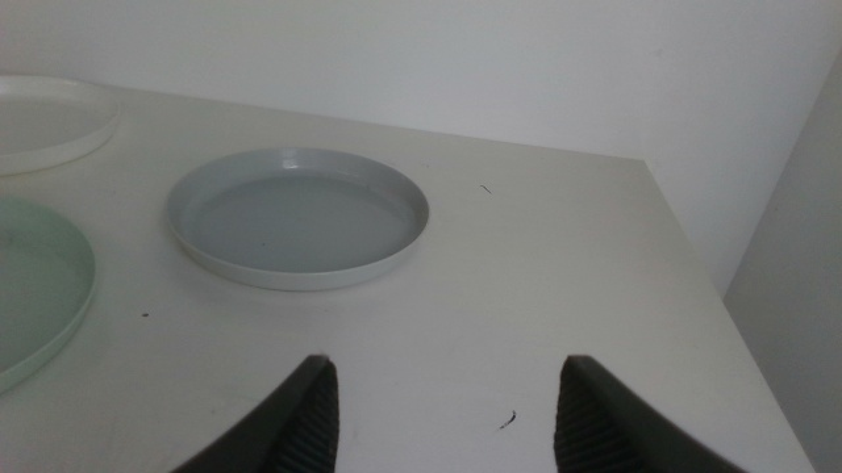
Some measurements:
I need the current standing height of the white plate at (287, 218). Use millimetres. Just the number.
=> 17
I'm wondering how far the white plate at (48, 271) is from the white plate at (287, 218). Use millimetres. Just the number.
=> 154
